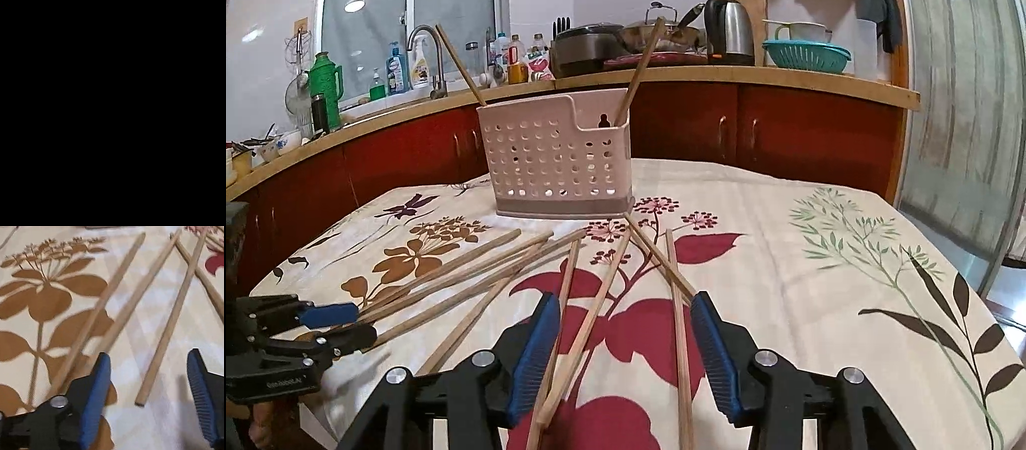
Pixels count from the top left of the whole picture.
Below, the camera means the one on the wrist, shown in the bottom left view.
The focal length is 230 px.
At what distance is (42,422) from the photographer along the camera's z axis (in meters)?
0.074

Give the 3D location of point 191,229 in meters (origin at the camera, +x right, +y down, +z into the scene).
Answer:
(0.112, -0.154, 0.280)

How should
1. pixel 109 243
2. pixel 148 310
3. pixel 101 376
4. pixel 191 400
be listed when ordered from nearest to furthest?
pixel 101 376 → pixel 191 400 → pixel 148 310 → pixel 109 243

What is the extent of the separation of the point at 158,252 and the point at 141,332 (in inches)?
4.82

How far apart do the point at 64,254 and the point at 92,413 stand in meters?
0.219

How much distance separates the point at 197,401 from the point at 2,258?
0.292 meters

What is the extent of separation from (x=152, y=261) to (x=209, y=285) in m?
0.070

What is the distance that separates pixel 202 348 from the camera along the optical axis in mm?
151

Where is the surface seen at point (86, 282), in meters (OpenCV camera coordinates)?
(-0.026, -0.052, 0.214)

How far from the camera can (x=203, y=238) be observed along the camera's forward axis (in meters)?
0.245

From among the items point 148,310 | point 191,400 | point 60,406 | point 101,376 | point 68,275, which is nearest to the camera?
point 60,406

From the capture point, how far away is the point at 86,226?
301mm

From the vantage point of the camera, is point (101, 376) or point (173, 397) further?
point (173, 397)

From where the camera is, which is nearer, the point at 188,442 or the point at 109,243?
the point at 188,442

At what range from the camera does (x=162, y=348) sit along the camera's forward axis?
0.155m

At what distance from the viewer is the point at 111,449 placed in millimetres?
115

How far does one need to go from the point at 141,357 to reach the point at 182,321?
0.046 meters

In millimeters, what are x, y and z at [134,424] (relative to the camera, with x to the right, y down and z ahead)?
(11, 50, 123)

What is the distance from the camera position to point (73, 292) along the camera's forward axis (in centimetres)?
20.5

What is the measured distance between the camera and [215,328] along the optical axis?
6.30 inches

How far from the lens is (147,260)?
0.230 m

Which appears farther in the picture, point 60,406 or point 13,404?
point 13,404

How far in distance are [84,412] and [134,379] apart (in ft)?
0.221
